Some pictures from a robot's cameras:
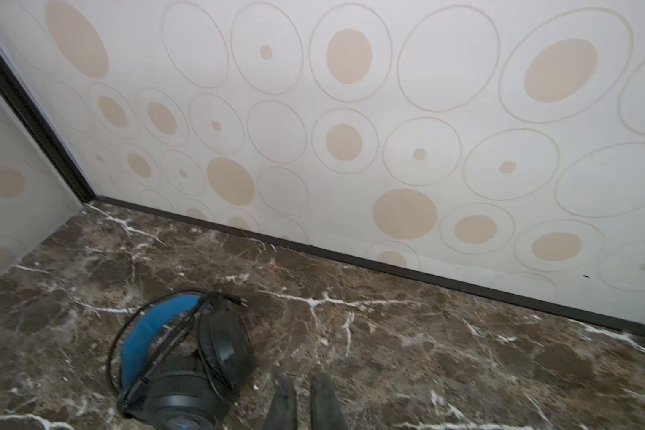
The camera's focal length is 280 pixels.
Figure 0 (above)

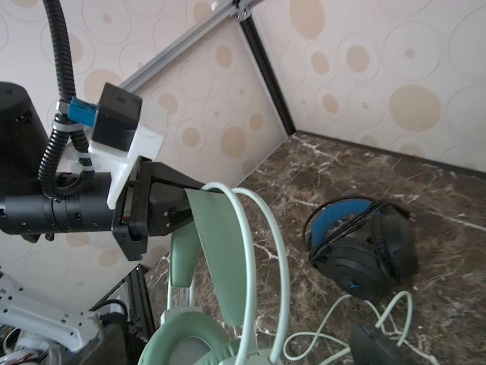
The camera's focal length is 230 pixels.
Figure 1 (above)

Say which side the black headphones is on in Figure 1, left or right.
right
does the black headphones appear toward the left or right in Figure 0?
left
